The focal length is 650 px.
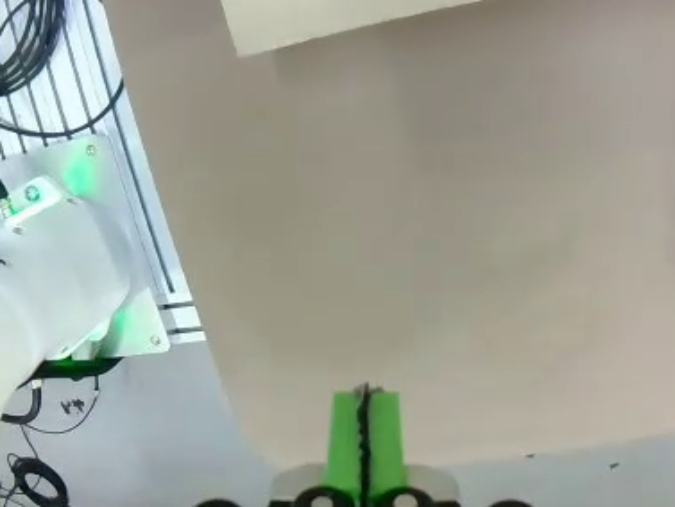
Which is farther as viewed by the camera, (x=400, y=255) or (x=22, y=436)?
(x=22, y=436)

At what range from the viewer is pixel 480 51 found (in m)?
0.374

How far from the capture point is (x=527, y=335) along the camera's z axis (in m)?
0.443

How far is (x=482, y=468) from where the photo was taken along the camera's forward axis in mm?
1610

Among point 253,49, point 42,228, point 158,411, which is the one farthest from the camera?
point 158,411

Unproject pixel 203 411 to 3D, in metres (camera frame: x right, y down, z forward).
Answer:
(-0.358, 0.421, 1.648)

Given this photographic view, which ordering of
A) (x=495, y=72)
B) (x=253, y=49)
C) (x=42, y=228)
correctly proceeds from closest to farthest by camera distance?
(x=253, y=49), (x=495, y=72), (x=42, y=228)

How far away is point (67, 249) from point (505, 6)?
421 millimetres

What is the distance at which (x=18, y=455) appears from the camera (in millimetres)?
1827

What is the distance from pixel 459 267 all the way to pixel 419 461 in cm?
17.3

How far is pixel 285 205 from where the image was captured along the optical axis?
43.2 centimetres

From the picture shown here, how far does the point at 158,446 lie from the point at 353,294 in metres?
1.469

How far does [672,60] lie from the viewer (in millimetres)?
355

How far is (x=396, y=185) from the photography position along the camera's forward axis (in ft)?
1.361

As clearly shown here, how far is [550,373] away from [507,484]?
4.312ft

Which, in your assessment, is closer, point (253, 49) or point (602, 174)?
point (253, 49)

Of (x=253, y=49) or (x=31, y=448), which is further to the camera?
(x=31, y=448)

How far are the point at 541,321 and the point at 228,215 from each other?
23.3 cm

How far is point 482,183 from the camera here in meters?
0.406

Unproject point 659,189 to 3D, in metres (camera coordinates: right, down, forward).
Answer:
(0.214, -0.043, 0.388)

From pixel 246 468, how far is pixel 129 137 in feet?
4.351

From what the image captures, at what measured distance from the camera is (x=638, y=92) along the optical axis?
1.202 feet

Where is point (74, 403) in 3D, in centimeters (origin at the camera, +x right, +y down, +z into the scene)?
(-76.1, 43.6, 171.1)
